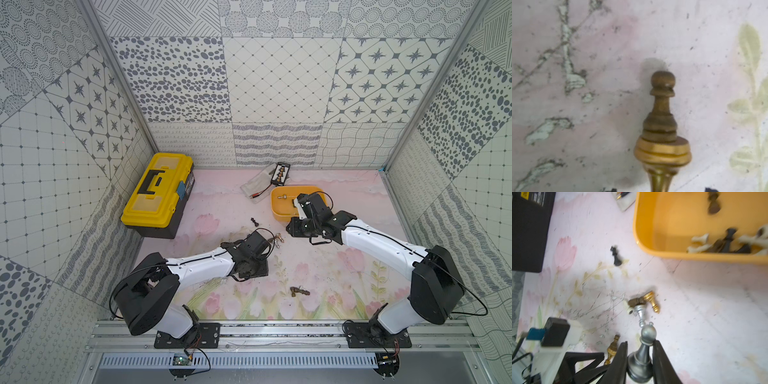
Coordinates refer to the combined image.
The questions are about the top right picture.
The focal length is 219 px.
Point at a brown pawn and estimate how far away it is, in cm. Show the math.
Position in the image: (659, 106)
Endpoints: (637, 159), (691, 153)
Size in the image = √((691 - 637)² + (159 - 153)²) = 54 px
True size ≈ 2.3 cm
Depth = focal length × true size / size in the image = 219 × 2.3 / 54 = 9.3 cm
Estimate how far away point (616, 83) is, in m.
0.095
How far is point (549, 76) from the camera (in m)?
0.085
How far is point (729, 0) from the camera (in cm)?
10.4
